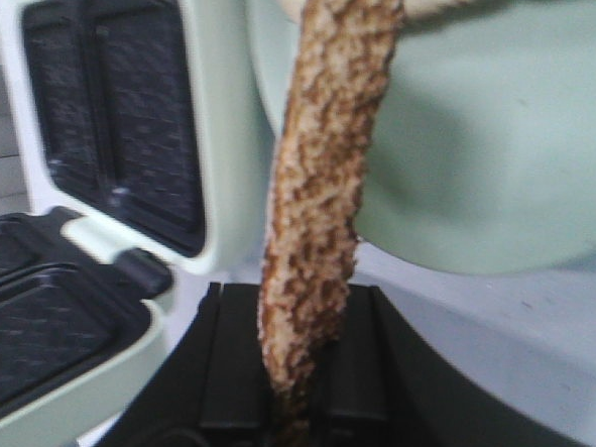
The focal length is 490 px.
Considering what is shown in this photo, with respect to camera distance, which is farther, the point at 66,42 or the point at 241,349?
the point at 66,42

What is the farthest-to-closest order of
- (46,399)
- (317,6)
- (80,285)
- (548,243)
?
(80,285), (46,399), (548,243), (317,6)

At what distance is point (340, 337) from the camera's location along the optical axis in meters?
0.095

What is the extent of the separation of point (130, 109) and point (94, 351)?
0.409 ft

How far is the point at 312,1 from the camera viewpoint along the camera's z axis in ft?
0.233

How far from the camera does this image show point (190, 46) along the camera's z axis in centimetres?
20.6

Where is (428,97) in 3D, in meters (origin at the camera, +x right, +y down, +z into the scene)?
(0.050, -0.048, 0.188)

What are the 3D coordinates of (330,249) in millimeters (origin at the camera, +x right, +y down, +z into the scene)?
(5, 4, 82)

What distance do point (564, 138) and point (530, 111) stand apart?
0.045 feet

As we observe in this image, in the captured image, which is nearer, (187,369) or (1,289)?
(187,369)

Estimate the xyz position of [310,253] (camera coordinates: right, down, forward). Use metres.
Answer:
(0.002, 0.005, 0.081)

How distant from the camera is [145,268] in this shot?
0.891 ft

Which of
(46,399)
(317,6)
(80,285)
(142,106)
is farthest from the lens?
(80,285)

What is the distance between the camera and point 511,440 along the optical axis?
69mm

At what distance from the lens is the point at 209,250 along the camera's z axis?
0.772ft

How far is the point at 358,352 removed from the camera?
0.305 feet

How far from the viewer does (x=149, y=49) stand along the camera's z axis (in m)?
0.231

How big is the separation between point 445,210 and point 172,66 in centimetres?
13.2

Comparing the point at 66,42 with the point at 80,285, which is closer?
the point at 80,285

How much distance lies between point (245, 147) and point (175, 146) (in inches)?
1.32

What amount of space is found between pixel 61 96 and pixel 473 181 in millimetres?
284

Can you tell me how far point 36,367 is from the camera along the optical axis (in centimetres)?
21.6

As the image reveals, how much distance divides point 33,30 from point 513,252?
1.111 feet
